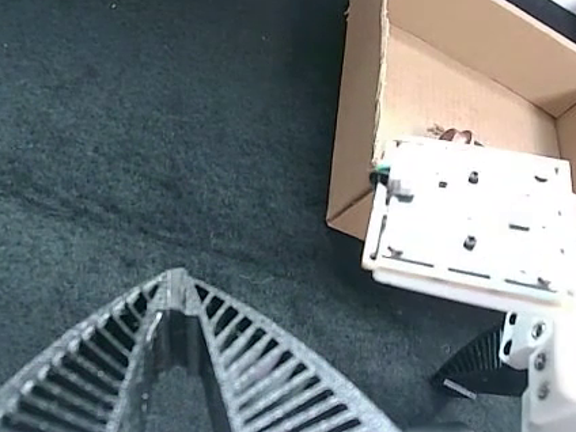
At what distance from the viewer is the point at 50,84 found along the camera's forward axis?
212 mm

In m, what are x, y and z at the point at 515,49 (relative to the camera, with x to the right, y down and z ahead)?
(0.117, -0.086, 0.330)

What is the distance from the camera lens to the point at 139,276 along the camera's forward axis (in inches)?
7.71

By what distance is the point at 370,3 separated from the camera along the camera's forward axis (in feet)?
0.975

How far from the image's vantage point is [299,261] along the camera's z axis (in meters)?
0.238

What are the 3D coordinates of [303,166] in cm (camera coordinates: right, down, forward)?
(0.7, -2.1, 26.6)

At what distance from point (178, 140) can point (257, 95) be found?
0.178 feet

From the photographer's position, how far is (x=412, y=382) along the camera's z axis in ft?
0.789

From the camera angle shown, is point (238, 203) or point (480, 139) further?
point (480, 139)

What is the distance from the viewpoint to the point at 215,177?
0.234 metres

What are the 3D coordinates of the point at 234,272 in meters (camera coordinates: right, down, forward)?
(-0.019, 0.020, 0.217)

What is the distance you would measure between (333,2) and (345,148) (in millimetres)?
111

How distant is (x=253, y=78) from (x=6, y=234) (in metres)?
0.136

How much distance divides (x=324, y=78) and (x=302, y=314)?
0.423ft

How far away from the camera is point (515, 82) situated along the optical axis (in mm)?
348

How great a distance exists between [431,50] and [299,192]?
12.8 centimetres

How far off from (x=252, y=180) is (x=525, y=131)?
177 mm

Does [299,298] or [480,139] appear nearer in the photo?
[299,298]

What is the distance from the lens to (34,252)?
0.181 meters

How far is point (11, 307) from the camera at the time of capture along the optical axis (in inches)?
6.70
